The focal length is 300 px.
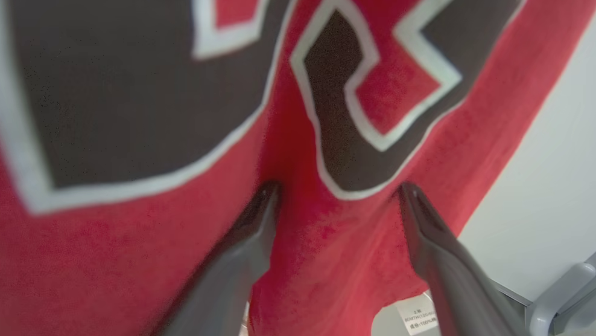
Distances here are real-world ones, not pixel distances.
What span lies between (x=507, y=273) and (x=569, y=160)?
11.92 inches

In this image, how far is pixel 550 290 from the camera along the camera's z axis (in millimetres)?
578

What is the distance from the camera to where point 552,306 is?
575 mm

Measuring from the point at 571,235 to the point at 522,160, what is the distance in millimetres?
195

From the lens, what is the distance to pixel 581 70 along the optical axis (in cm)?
43.6

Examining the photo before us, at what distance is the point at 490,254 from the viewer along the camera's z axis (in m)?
0.64

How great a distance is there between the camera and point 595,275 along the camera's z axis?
1.700 feet

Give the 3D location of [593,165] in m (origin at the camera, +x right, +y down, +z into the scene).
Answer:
(0.543, -0.007, 0.467)

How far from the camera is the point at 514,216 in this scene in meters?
0.58

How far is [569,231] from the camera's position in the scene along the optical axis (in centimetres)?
52.3

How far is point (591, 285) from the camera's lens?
1.730 feet

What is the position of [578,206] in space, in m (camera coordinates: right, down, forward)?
(0.552, 0.073, 0.500)

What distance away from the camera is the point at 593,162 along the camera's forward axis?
1.525 feet

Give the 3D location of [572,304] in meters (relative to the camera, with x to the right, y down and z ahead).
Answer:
(0.619, 0.306, 0.556)
